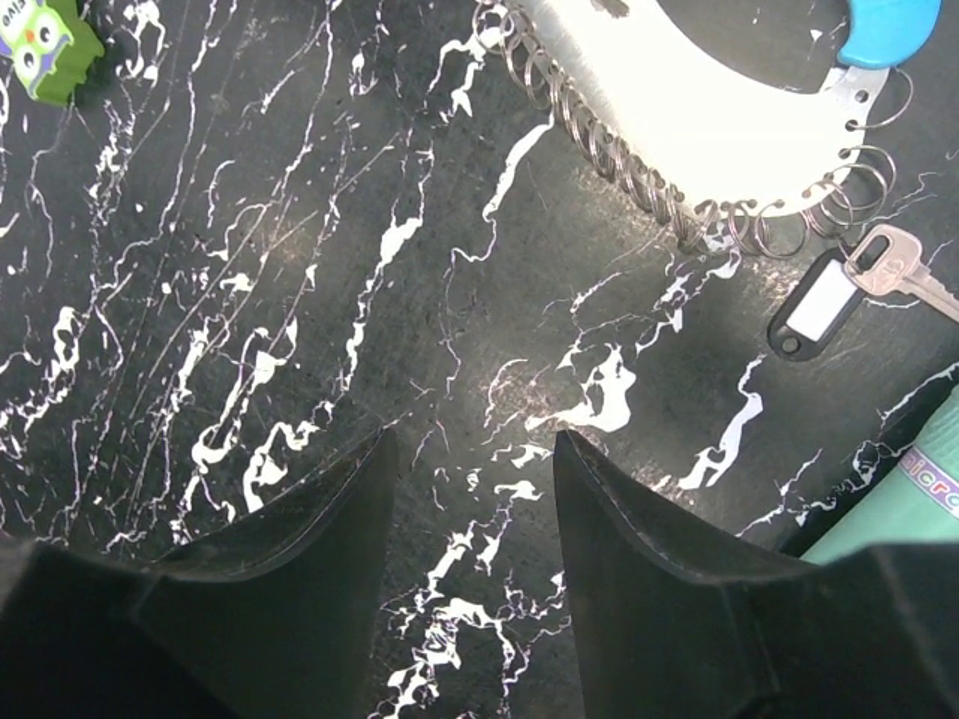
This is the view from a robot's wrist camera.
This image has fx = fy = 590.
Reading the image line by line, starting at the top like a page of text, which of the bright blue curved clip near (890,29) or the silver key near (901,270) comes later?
the silver key
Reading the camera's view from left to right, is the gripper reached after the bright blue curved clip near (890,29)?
no
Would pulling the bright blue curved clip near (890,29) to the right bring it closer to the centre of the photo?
no
